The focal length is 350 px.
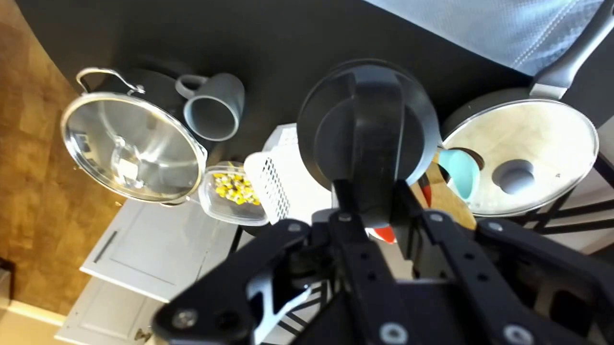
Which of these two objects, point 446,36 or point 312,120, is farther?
point 446,36

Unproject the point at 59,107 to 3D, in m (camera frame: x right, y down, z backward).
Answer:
(-1.160, -0.306, -1.638)

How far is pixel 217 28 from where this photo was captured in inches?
22.83

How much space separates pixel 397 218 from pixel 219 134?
48.8 cm

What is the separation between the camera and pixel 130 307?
166.1 centimetres

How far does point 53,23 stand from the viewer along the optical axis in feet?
1.971

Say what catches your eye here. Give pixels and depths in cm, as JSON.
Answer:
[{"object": "round lid", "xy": [331, 129], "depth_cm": 16.5}]

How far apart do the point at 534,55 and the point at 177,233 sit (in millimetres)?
1475

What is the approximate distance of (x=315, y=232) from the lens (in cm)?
12.9

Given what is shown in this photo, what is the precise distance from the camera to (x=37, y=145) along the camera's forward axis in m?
1.823

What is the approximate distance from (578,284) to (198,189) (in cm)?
73.1

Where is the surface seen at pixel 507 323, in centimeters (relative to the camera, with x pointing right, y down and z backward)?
(4.1, 3.1, -7.3)

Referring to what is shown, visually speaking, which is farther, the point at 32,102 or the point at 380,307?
the point at 32,102

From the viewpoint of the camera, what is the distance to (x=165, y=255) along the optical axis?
1.483 m

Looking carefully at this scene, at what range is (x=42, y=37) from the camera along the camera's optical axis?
620 millimetres

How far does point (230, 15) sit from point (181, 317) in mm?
568

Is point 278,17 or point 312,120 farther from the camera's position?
point 278,17

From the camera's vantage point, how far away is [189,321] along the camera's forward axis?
0.269ft
